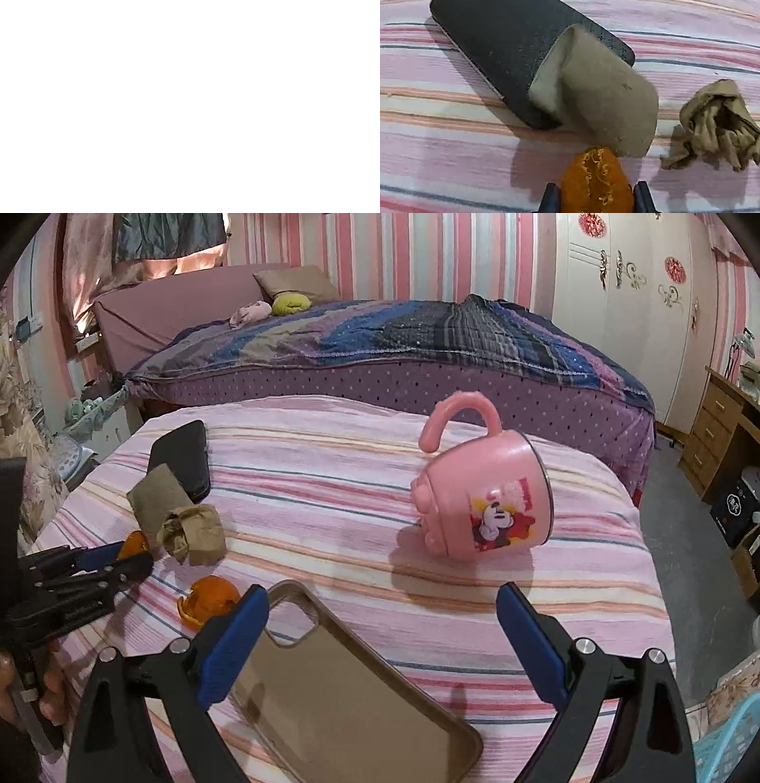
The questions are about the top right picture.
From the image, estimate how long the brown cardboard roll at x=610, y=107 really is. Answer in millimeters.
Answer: roughly 59 millimeters
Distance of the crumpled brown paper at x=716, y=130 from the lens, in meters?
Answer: roughly 0.130 meters
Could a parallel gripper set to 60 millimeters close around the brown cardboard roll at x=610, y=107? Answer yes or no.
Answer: yes
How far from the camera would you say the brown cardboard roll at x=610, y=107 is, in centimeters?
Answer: roughly 12.2 centimeters
